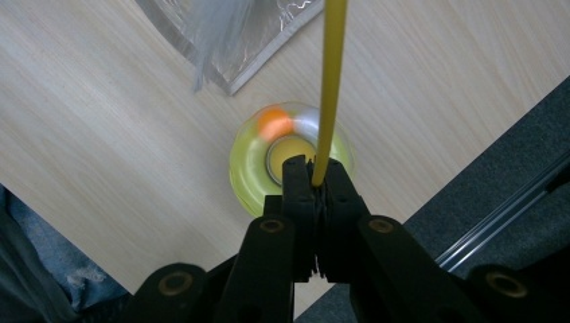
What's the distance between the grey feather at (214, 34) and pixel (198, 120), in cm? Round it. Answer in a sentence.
The 3D distance between the grey feather at (214, 34) and pixel (198, 120) comes to 9 cm.
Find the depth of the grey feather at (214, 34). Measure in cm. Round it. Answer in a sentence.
The grey feather at (214, 34) has a depth from the camera of 29 cm.
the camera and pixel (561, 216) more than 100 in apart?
no
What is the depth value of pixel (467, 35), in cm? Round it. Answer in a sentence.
The camera sees pixel (467, 35) at a depth of 32 cm.
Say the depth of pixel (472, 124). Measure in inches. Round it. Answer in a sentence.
Pixel (472, 124) appears at a camera distance of 13 in.
